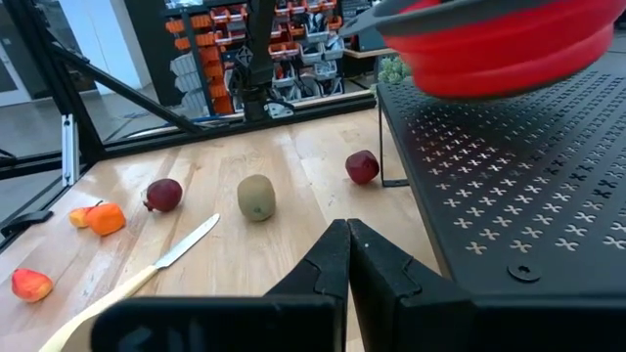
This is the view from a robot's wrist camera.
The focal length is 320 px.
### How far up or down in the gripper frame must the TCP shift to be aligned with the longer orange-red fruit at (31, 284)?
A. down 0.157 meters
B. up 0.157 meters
A

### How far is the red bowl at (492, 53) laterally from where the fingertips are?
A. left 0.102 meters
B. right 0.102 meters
B

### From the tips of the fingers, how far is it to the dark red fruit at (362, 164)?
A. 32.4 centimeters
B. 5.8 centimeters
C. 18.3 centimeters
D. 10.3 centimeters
A

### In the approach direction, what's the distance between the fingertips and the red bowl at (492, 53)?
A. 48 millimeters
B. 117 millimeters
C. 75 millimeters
B

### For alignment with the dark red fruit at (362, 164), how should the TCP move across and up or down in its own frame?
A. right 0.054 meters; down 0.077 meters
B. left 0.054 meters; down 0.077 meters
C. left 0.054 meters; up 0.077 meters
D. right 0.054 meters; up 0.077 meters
A

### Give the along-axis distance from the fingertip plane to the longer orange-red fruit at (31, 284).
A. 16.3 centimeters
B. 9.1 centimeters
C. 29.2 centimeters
A

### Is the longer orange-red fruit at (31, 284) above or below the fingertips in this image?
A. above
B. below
B

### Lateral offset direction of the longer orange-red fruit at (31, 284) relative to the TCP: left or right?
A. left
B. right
A

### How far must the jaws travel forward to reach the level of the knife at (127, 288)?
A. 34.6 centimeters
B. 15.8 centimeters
B

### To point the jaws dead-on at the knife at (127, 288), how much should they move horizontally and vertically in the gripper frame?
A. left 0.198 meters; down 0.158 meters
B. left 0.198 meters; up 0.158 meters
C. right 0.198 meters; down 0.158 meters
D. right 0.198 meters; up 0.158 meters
A

